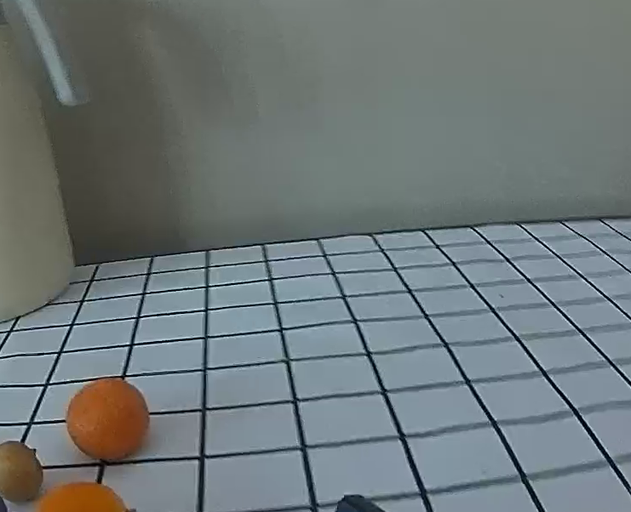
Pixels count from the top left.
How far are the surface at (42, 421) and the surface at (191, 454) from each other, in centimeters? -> 9.2 centimeters
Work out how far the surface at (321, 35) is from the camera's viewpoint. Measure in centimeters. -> 52.8 centimeters
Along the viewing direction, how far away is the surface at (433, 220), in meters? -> 0.593 meters
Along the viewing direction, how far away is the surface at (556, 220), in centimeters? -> 61.3 centimeters
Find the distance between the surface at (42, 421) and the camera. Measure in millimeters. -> 308 millimeters
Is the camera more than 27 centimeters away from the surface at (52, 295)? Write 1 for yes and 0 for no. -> 1
